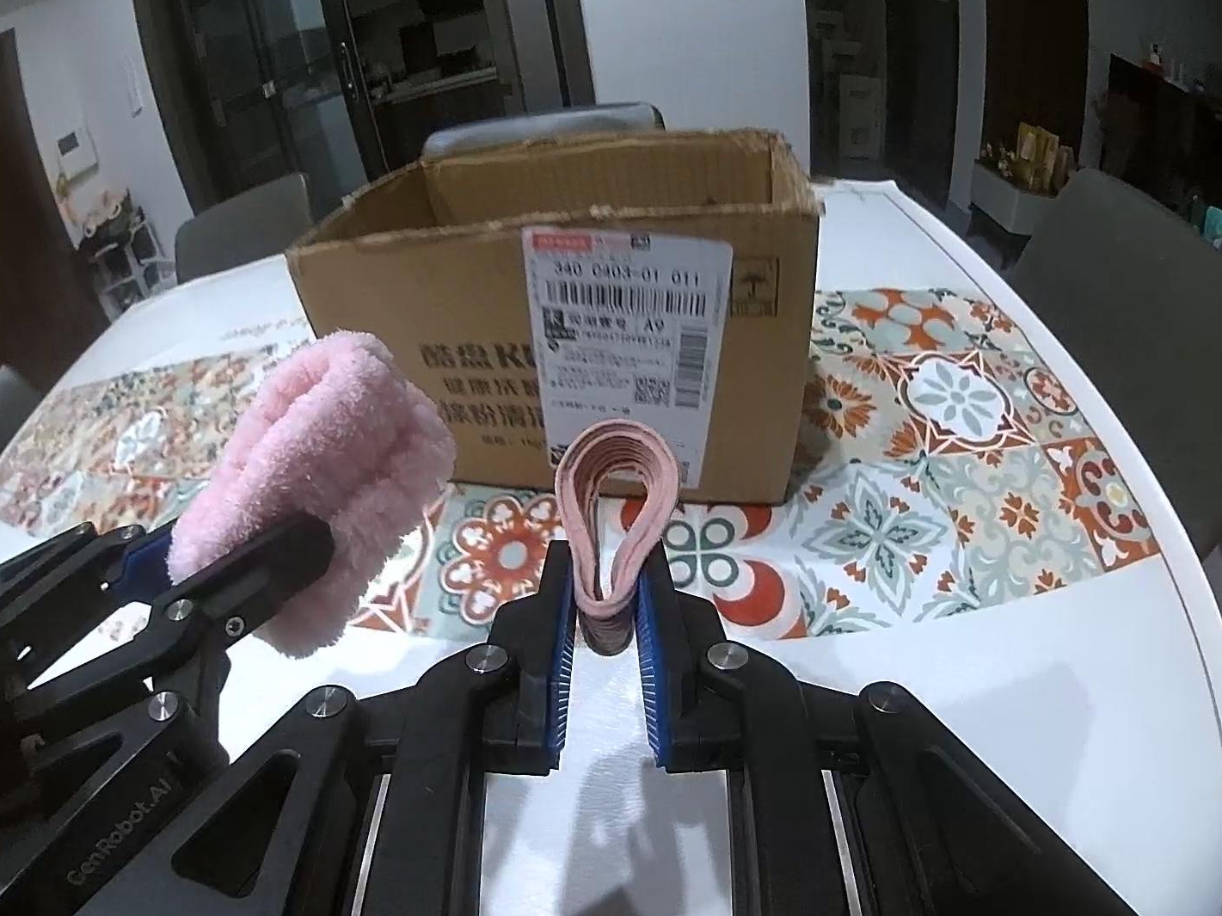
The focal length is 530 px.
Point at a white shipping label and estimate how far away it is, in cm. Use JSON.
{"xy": [629, 314], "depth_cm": 19.2}
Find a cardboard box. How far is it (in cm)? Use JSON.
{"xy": [420, 263], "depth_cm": 19.4}
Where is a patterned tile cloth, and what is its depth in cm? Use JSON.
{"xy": [949, 484], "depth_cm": 24.3}
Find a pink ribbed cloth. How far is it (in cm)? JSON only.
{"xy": [338, 438], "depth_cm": 11.9}
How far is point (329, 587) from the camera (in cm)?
11.7
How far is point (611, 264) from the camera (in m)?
0.180
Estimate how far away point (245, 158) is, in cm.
146.1
